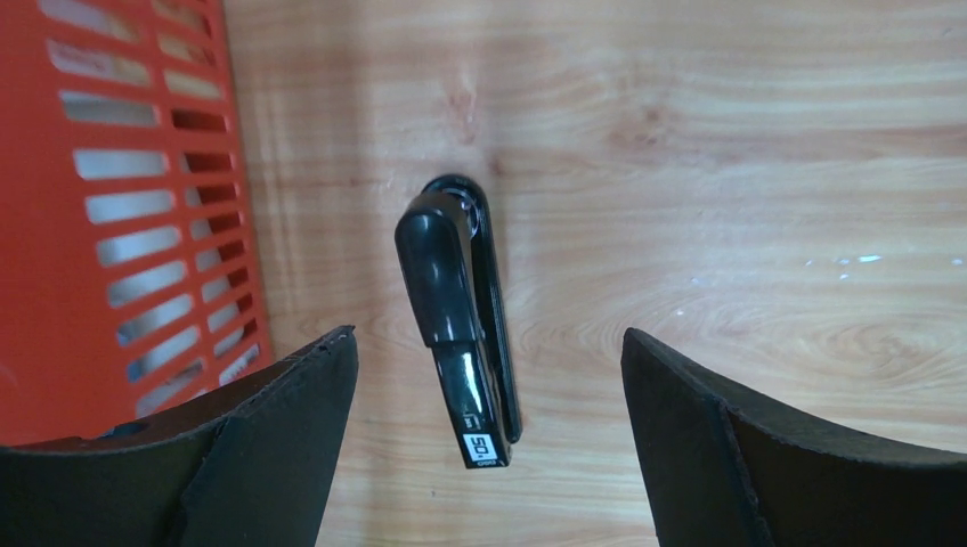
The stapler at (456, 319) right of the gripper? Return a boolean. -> False
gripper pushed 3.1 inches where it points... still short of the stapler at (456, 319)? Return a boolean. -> False
